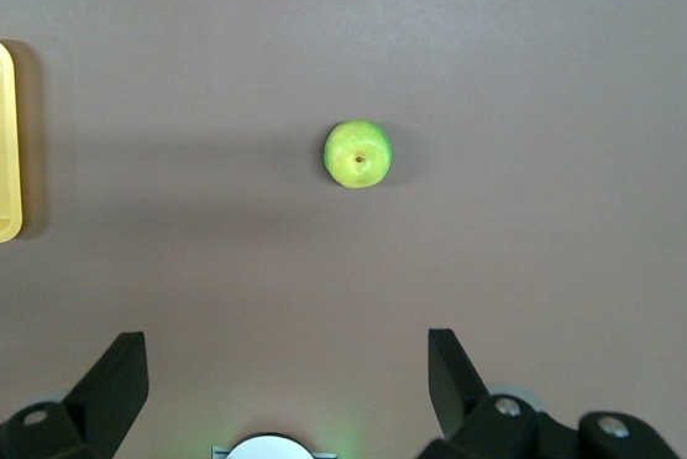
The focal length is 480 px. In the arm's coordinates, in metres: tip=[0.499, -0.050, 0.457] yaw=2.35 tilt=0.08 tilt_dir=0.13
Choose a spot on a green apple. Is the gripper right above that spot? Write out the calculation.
Green apple: at (358, 150)
Where the gripper would land: (323, 152)
Offset right in the image ≈ 0.040 m
Offset up in the image ≈ 0.005 m
Image right, in the arm's axes = (cos(yaw), sin(yaw)) = (cos(2.35), sin(2.35)) = (-0.703, 0.711)
Image up, in the arm's axes = (-sin(yaw), cos(yaw)) = (-0.711, -0.703)
Move = offset right × image right + offset up × image up = 0.040 × (-0.703, 0.711) + 0.005 × (-0.711, -0.703) = (-0.032, 0.025) m
New position = tip + move = (0.499, -0.050) + (-0.032, 0.025) = (0.467, -0.025) m
Length of the move = √((-0.032)² + 0.025²) = 0.041 m
Lined up (within 0.02 m)? 0.041 ≥ 0.02, so no
